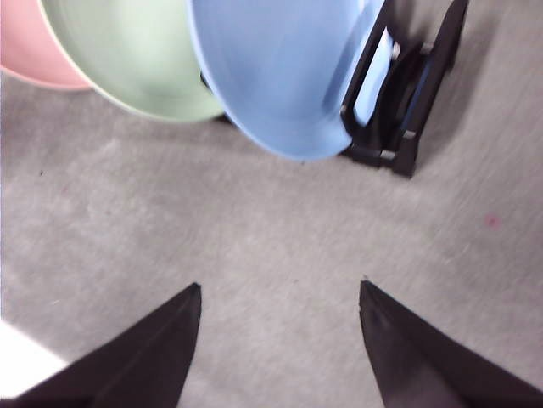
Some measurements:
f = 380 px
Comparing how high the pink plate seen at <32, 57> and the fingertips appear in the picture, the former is higher.
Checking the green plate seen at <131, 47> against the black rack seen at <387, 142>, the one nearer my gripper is the black rack.
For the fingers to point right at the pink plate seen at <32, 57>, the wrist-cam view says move up.
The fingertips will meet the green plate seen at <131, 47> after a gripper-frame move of 5 inches to the left, 3 inches up and 10 inches forward.
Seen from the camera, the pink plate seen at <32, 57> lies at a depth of 15 inches.
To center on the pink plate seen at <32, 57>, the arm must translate left.
